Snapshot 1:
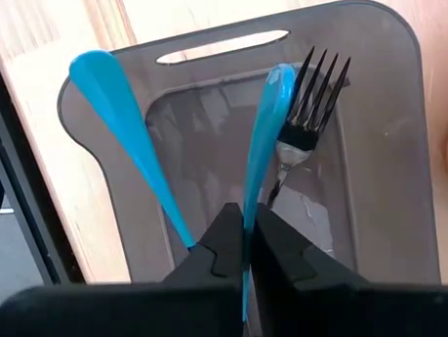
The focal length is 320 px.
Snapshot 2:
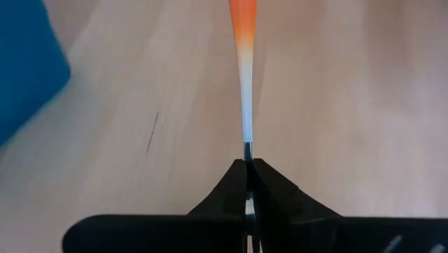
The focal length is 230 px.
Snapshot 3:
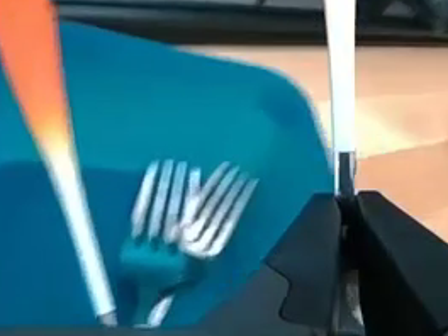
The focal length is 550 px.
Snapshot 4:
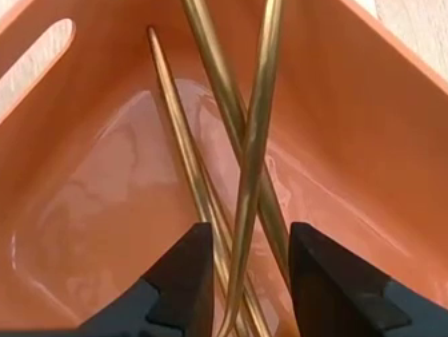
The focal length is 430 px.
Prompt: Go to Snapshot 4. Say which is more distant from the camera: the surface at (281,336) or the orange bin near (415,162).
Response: It would be the surface at (281,336).

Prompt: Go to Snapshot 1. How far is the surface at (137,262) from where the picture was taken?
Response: 23.0cm.

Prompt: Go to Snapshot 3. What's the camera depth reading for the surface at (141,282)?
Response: Roughly 22.3cm from the viewpoint.

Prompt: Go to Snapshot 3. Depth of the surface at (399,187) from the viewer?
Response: I'd estimate 33.0cm.

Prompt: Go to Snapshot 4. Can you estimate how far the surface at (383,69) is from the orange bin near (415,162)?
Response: Estimated: 4.0cm.

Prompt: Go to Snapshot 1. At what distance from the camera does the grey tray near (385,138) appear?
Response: The grey tray near (385,138) sits about 20.0cm away.

